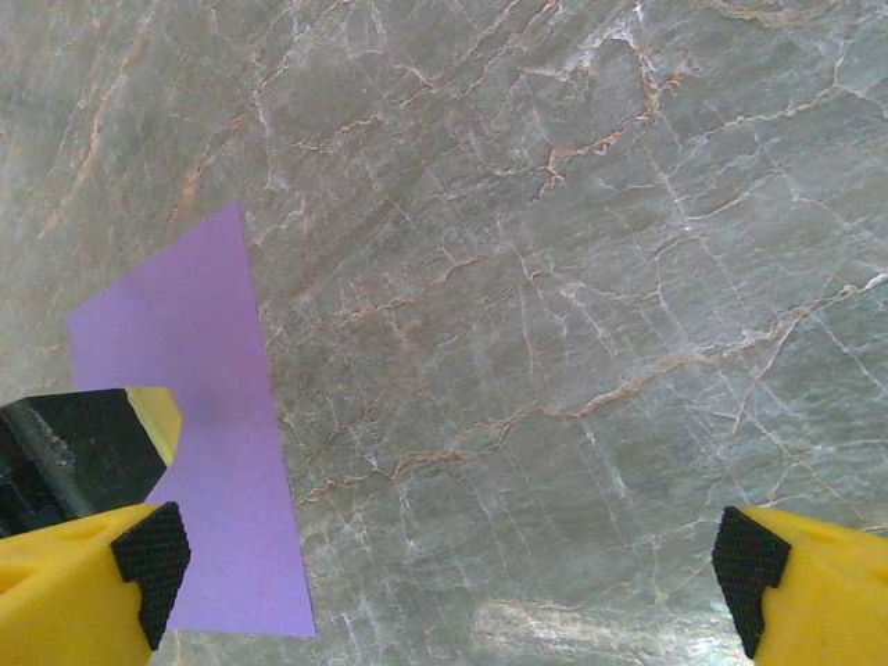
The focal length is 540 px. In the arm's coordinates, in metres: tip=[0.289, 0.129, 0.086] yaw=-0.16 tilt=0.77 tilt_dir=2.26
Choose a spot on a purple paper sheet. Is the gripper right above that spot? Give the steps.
Purple paper sheet: pixel (174, 326)
Spot straight below the gripper: (601, 458)
Offset right in the picture ≈ -0.219 m
Offset up in the picture ≈ 0.042 m
Picture right, in the arm's axes = (cos(yaw), sin(yaw)) = (cos(-0.16), sin(-0.16)) = (0.987, -0.159)
Picture up, in the arm's axes = (-sin(yaw), cos(yaw)) = (0.159, 0.987)
Move = offset right * picture right + offset up * picture up = -0.219 * (0.987, -0.159) + 0.042 * (0.159, 0.987) = (-0.209, 0.076) m
Target = tip + move = (0.289, 0.129) + (-0.209, 0.076) = (0.080, 0.205) m
Distance to move = sqrt((-0.209)^2 + 0.076^2) = 0.222 m
Lined up (within 0.02 m)? 0.222 >= 0.02, so no
